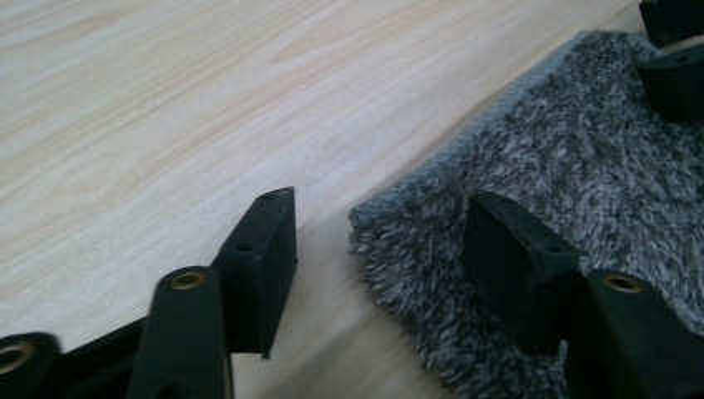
Measured from the camera, the farther of the spot at (x=603, y=280) and the spot at (x=399, y=371) is the spot at (x=399, y=371).
The range from the camera to the spot at (x=635, y=195) is 104 millimetres.
Between the spot at (x=241, y=311) and the spot at (x=293, y=379), the one that comes first in depth is the spot at (x=241, y=311).
Of the spot at (x=676, y=120) and the spot at (x=596, y=280), the more remote from the camera is the spot at (x=676, y=120).
Going straight from the spot at (x=676, y=120) to the spot at (x=596, y=280) covers 84 millimetres.
